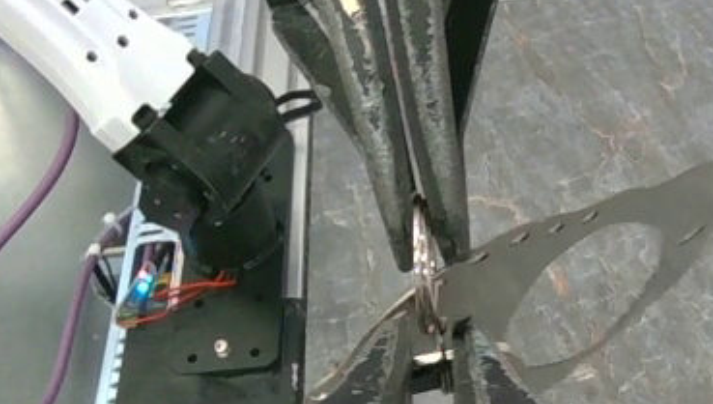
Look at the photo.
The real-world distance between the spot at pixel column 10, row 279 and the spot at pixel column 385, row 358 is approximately 54.5 cm.
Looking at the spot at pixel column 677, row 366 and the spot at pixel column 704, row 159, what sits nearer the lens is the spot at pixel column 677, row 366.
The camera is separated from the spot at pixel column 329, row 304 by 54.8 cm.
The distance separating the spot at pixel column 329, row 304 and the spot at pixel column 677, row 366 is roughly 22.1 cm.
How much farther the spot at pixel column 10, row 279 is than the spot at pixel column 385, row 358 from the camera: 48.6 cm.
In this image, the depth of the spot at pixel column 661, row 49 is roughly 63.5 cm.
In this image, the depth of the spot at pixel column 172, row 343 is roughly 53.8 cm.
